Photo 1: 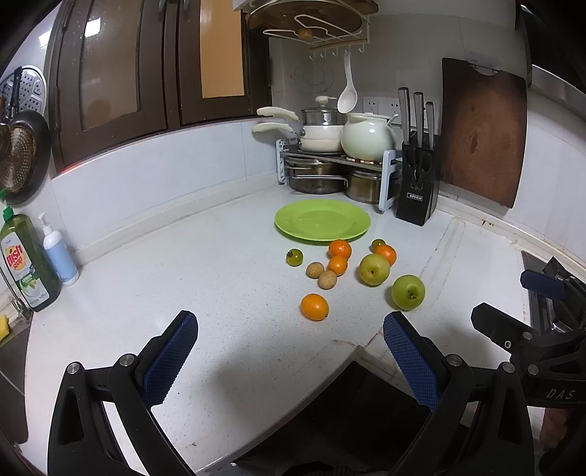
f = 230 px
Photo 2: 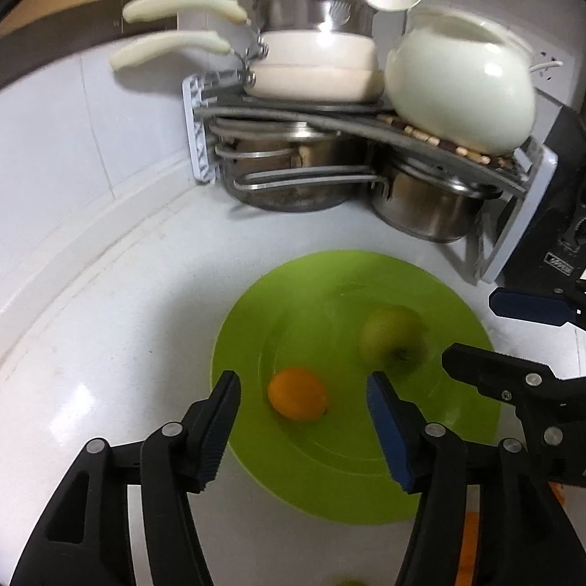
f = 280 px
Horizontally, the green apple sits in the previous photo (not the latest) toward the right.
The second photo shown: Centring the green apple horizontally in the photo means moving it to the left.
